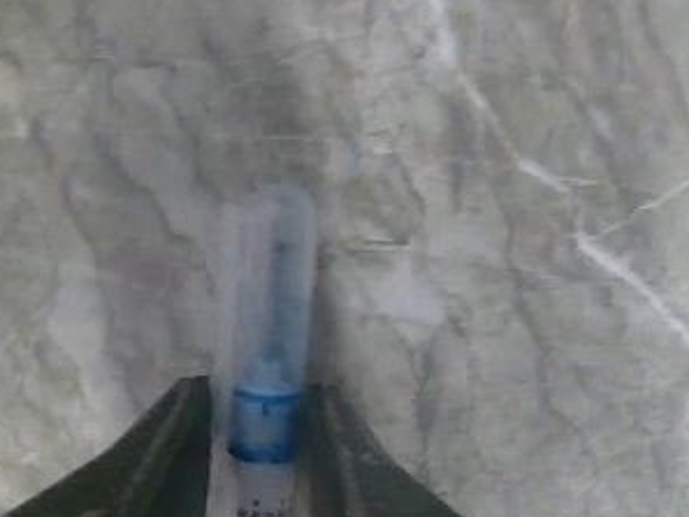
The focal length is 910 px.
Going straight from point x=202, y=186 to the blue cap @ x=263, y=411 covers 3.8 centimeters.
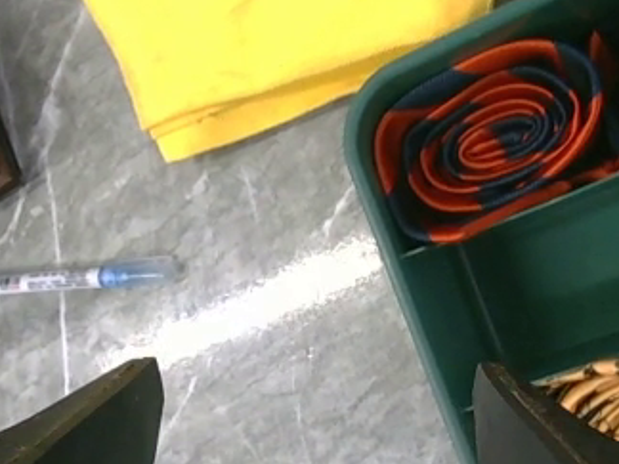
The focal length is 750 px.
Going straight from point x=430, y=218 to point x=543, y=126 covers 5.8 centimeters.
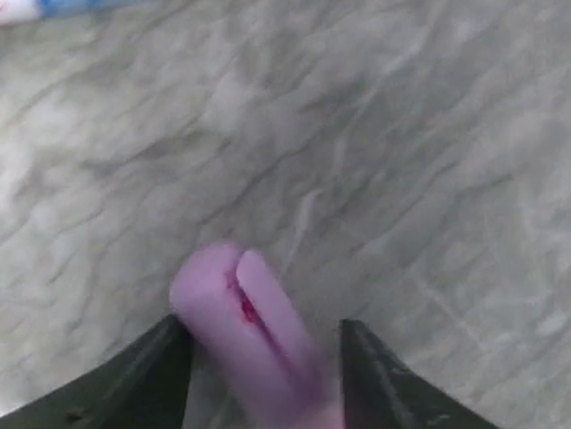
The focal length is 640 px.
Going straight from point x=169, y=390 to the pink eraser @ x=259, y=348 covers 3.1 centimeters.
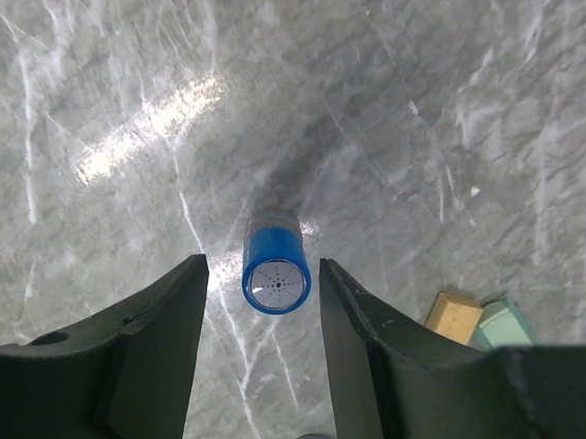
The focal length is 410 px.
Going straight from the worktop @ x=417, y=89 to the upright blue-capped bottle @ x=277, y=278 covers 11.6 centimeters.
